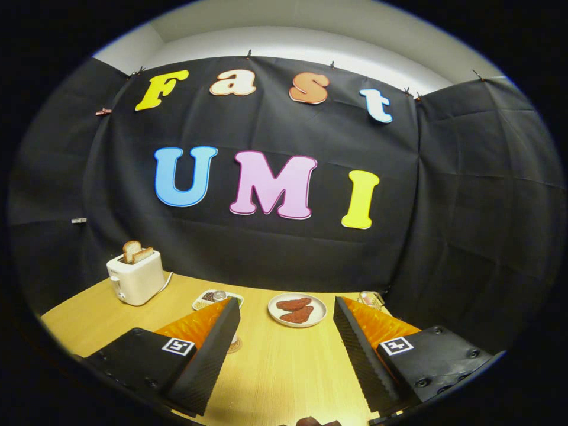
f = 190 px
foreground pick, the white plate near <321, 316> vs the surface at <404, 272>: The white plate near <321, 316>.
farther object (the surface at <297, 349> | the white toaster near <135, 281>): The white toaster near <135, 281>.
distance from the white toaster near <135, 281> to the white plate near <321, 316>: 60.2 cm.
